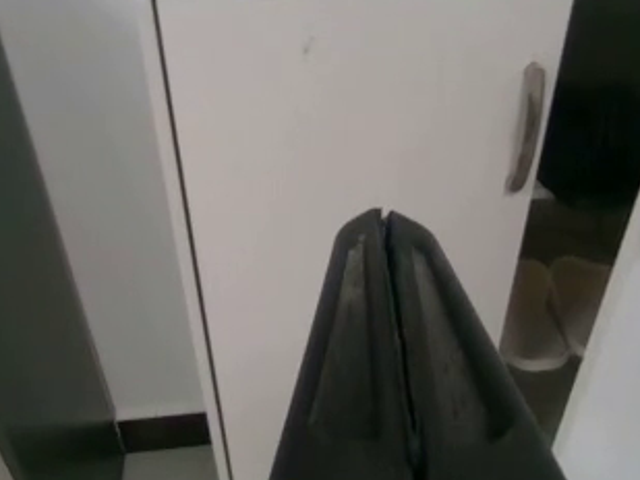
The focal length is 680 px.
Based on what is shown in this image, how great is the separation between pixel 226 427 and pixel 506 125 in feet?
1.068

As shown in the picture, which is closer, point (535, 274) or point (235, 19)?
point (235, 19)

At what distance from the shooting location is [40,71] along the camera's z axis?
0.625 m

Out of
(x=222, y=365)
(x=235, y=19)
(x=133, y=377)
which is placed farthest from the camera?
(x=133, y=377)

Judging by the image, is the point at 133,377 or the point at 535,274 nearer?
the point at 535,274

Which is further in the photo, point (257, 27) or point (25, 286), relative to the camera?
point (25, 286)

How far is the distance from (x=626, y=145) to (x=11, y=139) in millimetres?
533

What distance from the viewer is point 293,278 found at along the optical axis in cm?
46.9

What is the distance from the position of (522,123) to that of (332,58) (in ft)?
0.418

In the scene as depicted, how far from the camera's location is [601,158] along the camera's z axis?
1.772 feet

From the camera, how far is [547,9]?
379 millimetres

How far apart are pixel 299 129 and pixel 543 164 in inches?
8.97

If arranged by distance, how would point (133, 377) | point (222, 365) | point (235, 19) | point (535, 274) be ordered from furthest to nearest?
point (133, 377) > point (535, 274) > point (222, 365) > point (235, 19)

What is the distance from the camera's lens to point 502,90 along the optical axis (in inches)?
15.94

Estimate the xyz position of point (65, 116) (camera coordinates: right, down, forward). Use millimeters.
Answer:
(-244, -118, 654)

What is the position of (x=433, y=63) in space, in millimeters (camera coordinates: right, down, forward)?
(65, -101, 389)

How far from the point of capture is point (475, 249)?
47.2 centimetres

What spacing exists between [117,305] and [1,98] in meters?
0.285

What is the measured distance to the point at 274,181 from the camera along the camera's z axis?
1.387 feet

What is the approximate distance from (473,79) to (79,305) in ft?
1.840

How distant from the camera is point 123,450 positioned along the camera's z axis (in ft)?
3.020

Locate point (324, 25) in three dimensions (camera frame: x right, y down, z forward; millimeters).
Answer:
(2, -116, 370)

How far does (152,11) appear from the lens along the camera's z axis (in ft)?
1.165
